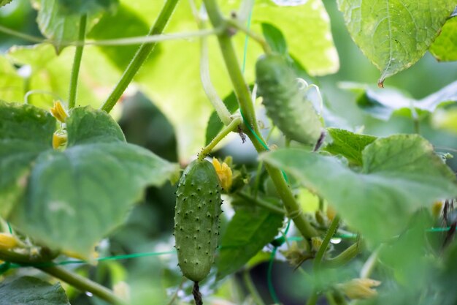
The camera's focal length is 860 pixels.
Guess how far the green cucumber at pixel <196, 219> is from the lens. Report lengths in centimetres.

63.9 centimetres.

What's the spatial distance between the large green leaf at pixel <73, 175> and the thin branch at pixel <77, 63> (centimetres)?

21.9 centimetres.

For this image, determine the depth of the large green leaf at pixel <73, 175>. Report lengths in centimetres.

53.0 centimetres.

